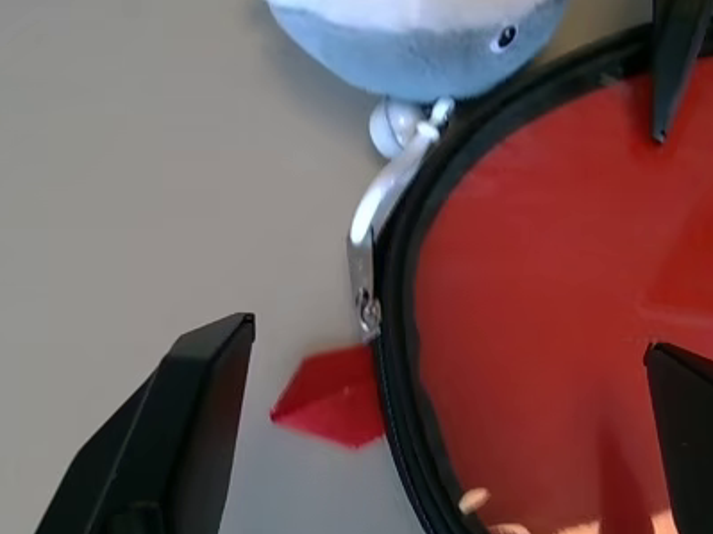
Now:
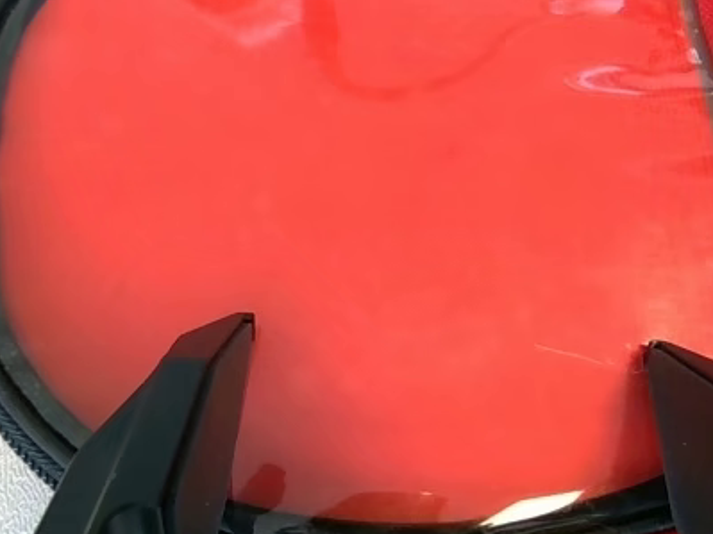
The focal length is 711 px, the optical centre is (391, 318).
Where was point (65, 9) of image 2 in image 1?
[444, 231]
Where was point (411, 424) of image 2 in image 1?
out of view
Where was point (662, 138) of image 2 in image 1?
out of view
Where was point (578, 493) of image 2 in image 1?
out of view
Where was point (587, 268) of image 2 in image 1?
out of view
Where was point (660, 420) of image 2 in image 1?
out of view
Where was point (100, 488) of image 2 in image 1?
on the gripper
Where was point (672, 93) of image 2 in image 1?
out of view
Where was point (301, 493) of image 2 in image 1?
out of view
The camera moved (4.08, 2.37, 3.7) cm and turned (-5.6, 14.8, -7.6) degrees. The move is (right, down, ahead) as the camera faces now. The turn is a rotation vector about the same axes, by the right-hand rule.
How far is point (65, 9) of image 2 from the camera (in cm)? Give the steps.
In image 1: (444, 231)
Lens distortion: small
Corrected for the turn = (444, 231) rotated by (5.6, -14.8, 7.6) degrees = (275, 153)
Parallax in x = 275 - 65 = 210 px
Pixels from centre = 275 - 391 = -116 px
Depth = (focal length * move right - pixels from centre * move ahead) / parallax = (711 * 4.08 - (-116) * 3.7) / 210 = (2900.88 - (-429.2)) / 210 = 3330.08 / 210 = 15.9 cm
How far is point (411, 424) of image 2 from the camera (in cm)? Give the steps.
In image 1: out of view, so can't triangulate
Estimated depth: about 12.5 cm
